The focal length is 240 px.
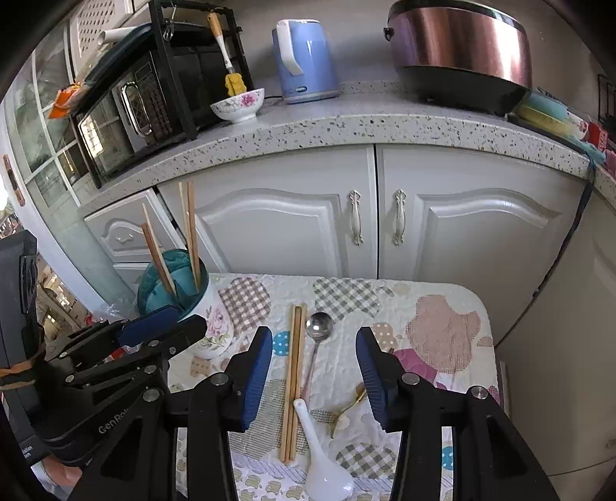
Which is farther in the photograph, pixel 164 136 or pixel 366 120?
pixel 164 136

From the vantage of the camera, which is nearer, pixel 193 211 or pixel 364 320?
pixel 193 211

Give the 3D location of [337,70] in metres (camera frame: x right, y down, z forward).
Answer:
(0.080, -0.608, 0.517)

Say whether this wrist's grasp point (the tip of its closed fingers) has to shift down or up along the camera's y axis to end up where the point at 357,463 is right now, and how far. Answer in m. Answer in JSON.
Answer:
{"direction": "down", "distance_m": 0.181}

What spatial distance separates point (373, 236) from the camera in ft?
1.35

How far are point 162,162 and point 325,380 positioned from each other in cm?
45.6

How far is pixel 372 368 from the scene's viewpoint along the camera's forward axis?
91 mm

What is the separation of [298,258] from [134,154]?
547 millimetres

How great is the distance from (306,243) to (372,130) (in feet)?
0.82

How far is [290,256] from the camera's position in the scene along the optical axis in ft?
1.60

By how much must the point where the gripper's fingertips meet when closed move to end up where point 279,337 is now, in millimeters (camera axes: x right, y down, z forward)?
(-48, 61, 219)

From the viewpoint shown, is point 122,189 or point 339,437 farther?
point 122,189

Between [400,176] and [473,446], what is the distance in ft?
1.12

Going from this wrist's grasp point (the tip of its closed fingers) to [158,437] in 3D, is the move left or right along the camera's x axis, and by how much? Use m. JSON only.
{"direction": "left", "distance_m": 0.048}

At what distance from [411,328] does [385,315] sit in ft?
0.15

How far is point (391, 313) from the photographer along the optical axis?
1.112 ft

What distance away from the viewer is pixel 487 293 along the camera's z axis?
43.7cm

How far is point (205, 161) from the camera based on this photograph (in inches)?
13.03

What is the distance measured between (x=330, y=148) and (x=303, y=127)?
0.169 feet

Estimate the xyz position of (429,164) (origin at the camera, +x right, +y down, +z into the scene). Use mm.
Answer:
(170, -156, 283)

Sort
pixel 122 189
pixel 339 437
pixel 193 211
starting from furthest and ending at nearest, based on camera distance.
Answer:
pixel 122 189
pixel 193 211
pixel 339 437

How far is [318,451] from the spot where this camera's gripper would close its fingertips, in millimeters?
197

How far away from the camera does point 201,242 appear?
20.28 inches

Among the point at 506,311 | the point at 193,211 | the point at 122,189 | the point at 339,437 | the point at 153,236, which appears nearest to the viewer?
the point at 339,437

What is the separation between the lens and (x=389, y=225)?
384 mm

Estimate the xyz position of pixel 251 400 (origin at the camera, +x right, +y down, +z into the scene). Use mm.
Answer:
(-22, 47, 77)

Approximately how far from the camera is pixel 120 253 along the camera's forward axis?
0.60m
